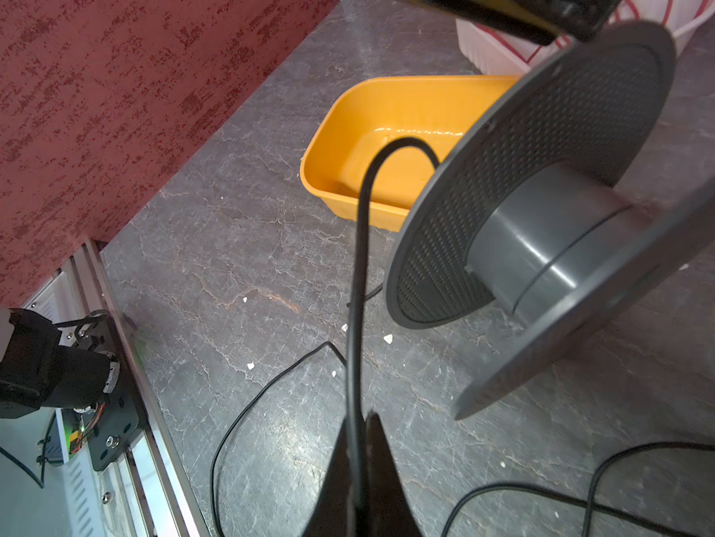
the surface at (195, 95) depth: 57cm
the surface at (193, 271) depth: 43cm
the surface at (96, 351) depth: 42cm
the surface at (246, 471) depth: 29cm
the surface at (44, 165) depth: 48cm
the surface at (78, 70) depth: 46cm
